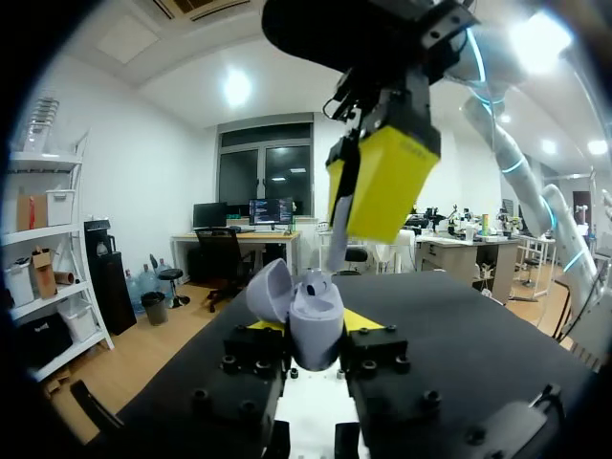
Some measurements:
The lavender earbud case at pixel (316, 329) is at a depth of 0.08 meters.
The vector from the lavender earbud case at pixel (316, 329) to pixel (231, 221) has a length of 2.86 meters.
The distance from the camera to pixel (286, 119) comes out to 2.72 meters.
